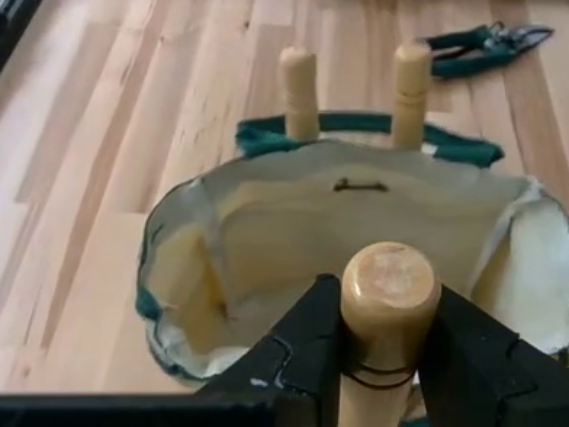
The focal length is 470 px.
Input: camera to point (325, 343) distance pls
(Unit: centimetres)
Output: 7.4 cm
Input: Can you see whether point (38, 26) or point (82, 243) is farther from the camera?
Output: Point (38, 26)
Input: How far away does point (90, 273) sit from the point where this was shot in centimetres?
Output: 37.0 cm
Input: how far point (90, 273) from point (264, 384)
(Unit: centimetres)
Output: 34.0 cm
Input: From point (195, 256), how far is point (325, 343) in centimetres?
Output: 16.0 cm
Input: how far away is point (404, 382) from the camera in this shot
(Unit: centimetres)
Output: 9.2 cm
